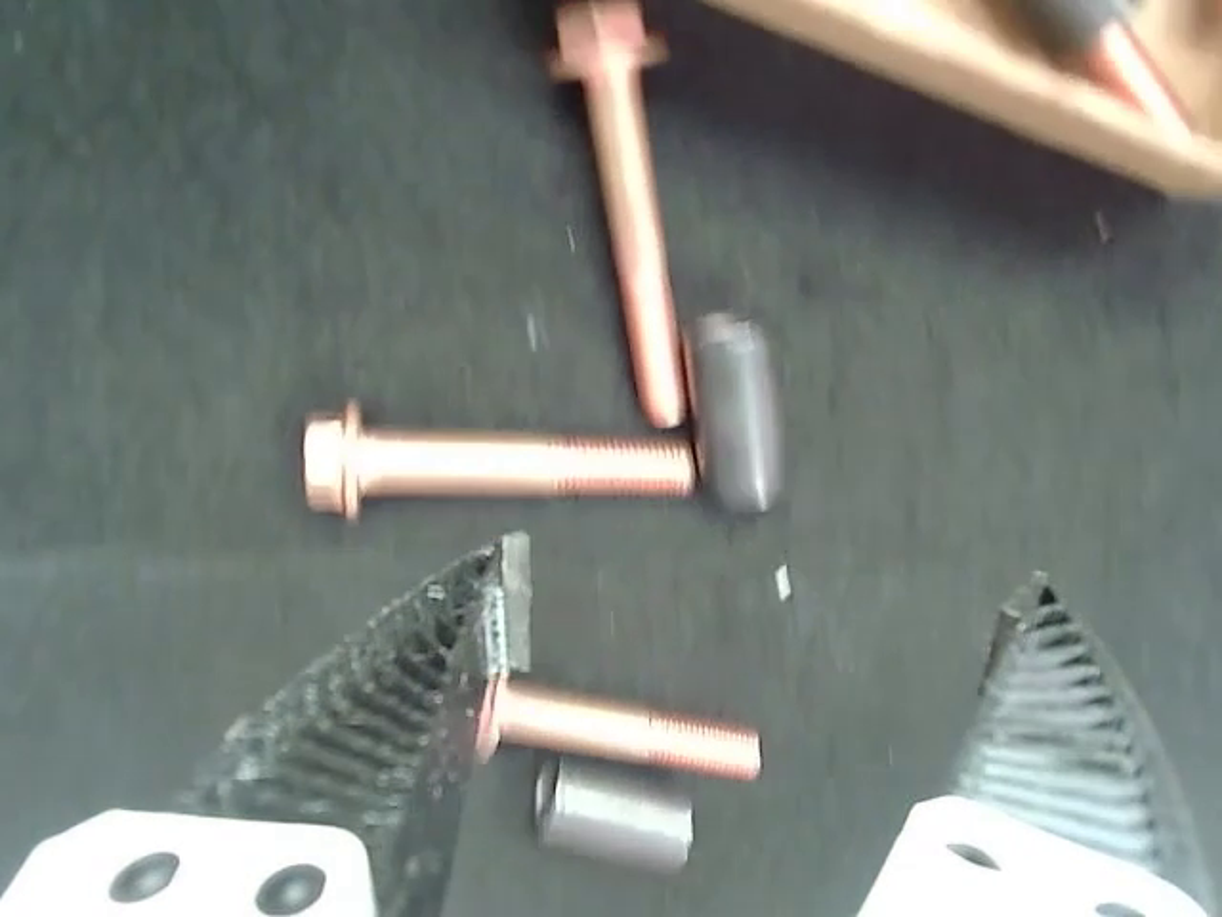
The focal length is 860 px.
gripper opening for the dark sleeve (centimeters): 1.4
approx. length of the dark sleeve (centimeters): 3.5
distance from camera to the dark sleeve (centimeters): 14.9
